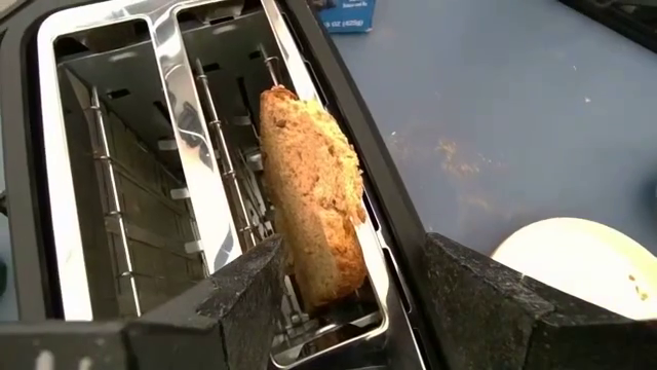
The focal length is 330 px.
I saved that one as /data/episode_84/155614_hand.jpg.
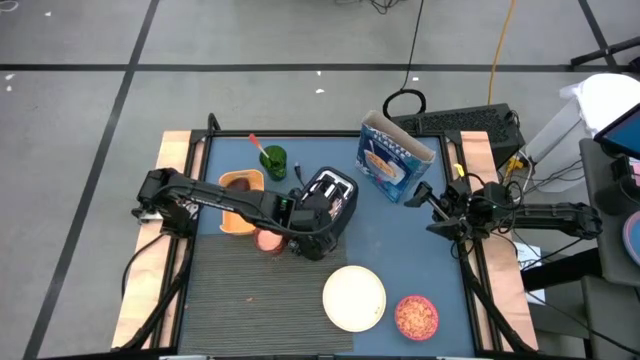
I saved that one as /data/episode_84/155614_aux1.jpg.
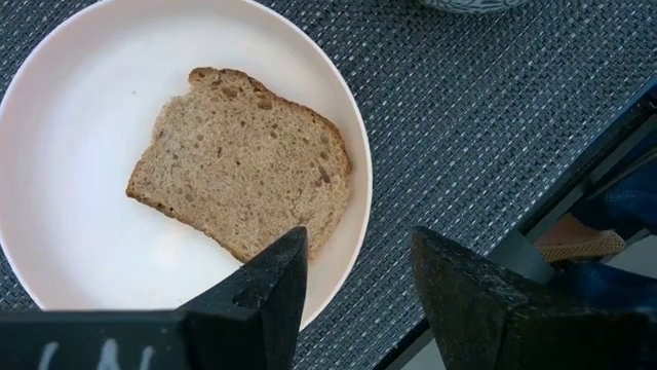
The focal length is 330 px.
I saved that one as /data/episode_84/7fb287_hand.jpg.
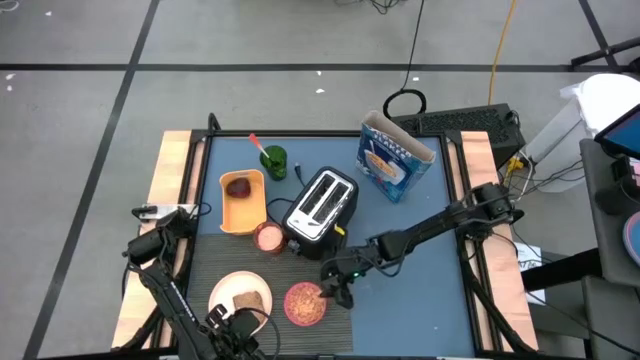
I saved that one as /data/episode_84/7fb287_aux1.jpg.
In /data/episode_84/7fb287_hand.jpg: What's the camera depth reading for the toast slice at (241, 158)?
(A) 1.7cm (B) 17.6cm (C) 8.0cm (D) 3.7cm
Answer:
(B) 17.6cm
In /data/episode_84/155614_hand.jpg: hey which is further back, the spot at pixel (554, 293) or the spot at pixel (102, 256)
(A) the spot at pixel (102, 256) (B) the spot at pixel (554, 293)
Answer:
(A) the spot at pixel (102, 256)
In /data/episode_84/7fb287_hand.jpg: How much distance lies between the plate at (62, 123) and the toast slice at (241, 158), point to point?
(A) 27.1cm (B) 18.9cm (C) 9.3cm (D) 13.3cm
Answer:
(C) 9.3cm
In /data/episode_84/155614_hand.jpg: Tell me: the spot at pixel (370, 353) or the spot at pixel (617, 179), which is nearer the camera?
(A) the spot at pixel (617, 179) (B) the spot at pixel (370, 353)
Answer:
(B) the spot at pixel (370, 353)
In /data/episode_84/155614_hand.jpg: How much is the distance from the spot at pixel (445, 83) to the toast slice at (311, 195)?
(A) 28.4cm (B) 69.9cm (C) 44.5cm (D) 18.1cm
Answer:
(A) 28.4cm
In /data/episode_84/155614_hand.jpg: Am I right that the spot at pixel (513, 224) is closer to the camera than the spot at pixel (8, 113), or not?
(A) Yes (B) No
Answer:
(B) No
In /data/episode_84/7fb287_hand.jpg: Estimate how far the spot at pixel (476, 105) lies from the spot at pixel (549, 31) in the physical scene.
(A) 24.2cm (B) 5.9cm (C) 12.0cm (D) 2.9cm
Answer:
(B) 5.9cm
